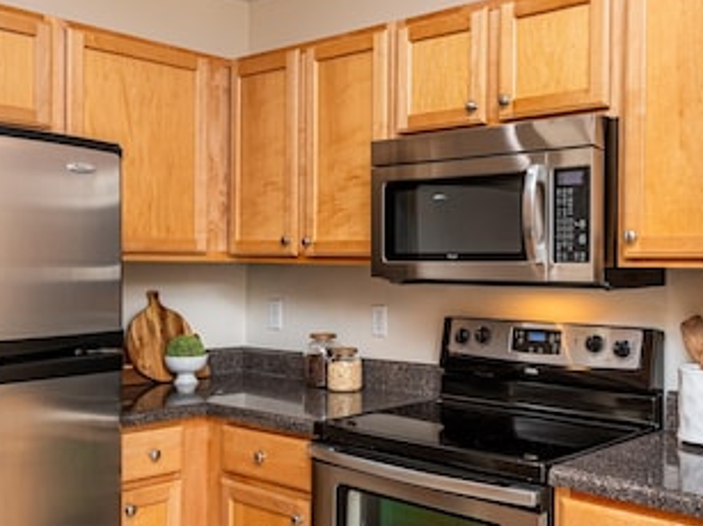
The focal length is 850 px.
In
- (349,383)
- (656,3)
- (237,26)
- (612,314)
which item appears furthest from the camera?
(237,26)

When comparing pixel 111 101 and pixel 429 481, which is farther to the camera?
pixel 111 101

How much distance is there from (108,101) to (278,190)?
1.98 ft

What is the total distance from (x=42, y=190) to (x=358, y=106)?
3.28 feet

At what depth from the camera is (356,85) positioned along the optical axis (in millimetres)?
2665

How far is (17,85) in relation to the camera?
256cm

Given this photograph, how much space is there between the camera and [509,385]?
2535 mm

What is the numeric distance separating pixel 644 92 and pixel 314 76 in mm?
1151

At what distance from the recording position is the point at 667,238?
1956mm

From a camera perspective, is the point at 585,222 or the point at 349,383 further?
the point at 349,383

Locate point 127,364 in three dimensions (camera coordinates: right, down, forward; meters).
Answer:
(-0.81, 0.37, 3.13)

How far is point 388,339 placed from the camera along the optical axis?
9.84 ft

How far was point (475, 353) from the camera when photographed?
2652mm

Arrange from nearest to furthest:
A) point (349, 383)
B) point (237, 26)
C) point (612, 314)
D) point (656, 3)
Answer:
point (656, 3) < point (612, 314) < point (349, 383) < point (237, 26)

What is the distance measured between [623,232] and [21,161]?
4.75 ft

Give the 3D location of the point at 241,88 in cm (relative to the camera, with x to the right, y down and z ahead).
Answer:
(-39, -62, 306)

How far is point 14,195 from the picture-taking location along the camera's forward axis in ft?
6.70

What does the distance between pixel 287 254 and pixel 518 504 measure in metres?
1.32

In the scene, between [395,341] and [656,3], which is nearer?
[656,3]

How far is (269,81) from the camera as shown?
2953 mm

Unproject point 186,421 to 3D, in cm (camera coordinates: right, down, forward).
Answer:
(-50, 49, 265)

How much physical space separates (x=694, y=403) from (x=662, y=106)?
0.71 meters

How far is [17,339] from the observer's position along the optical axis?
6.71 feet
